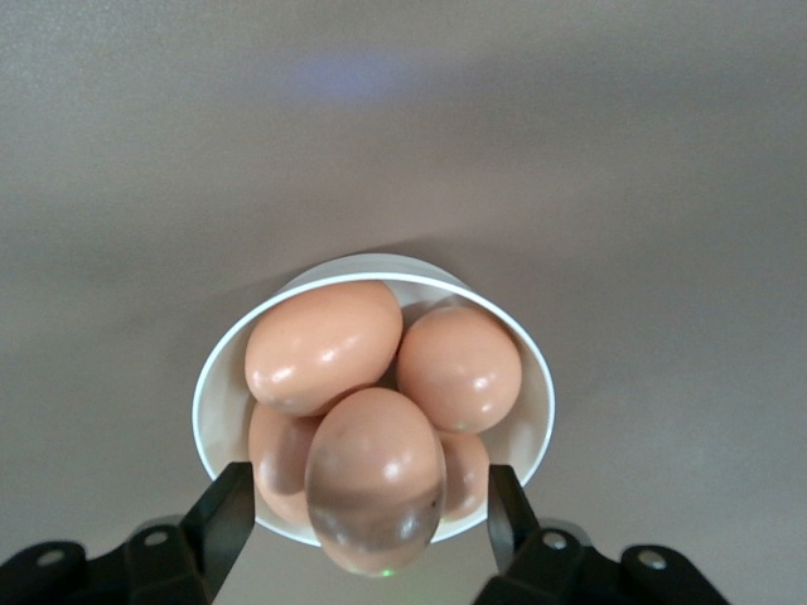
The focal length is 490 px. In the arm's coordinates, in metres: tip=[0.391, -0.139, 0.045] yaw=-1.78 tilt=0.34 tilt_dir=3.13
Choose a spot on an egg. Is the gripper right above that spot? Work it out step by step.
Egg: at (376, 474)
Going straight down, the gripper lands at: (374, 482)
Error right in the image ≈ 0.001 m
Error up in the image ≈ 0.024 m
Image right, in the arm's axes = (cos(yaw), sin(yaw)) = (cos(-1.78), sin(-1.78)) = (-0.208, -0.978)
Image up, in the arm's axes = (-sin(yaw), cos(yaw)) = (0.978, -0.208)
Move = error right · image right + error up · image up = 0.001 · (-0.208, -0.978) + 0.024 · (0.978, -0.208) = (0.023, -0.006) m
Target = tip + move = (0.391, -0.139) + (0.023, -0.006) = (0.414, -0.145) m
Distance to move = √(0.023² + (-0.006)²) = 0.024 m
Lined up (within 0.02 m)? 0.024 ≥ 0.02, so no
